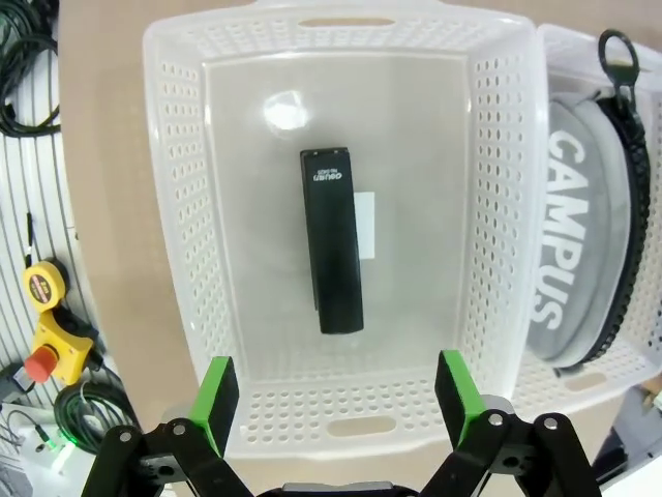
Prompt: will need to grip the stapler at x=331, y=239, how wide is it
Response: 0.029 m

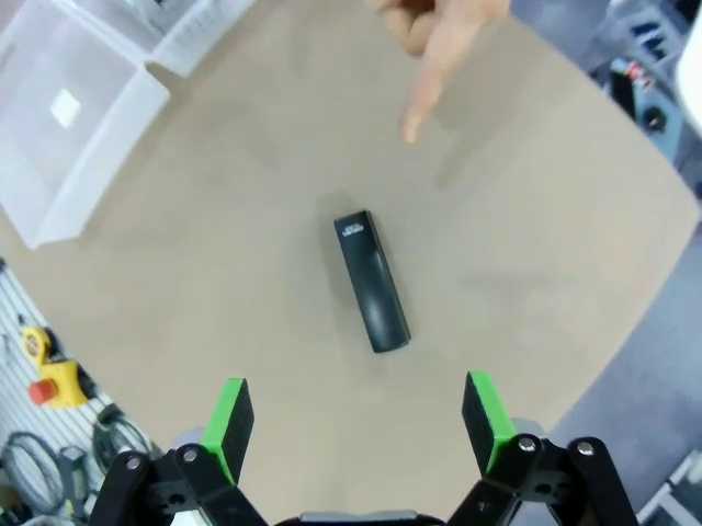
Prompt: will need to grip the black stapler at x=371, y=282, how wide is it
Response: 0.031 m

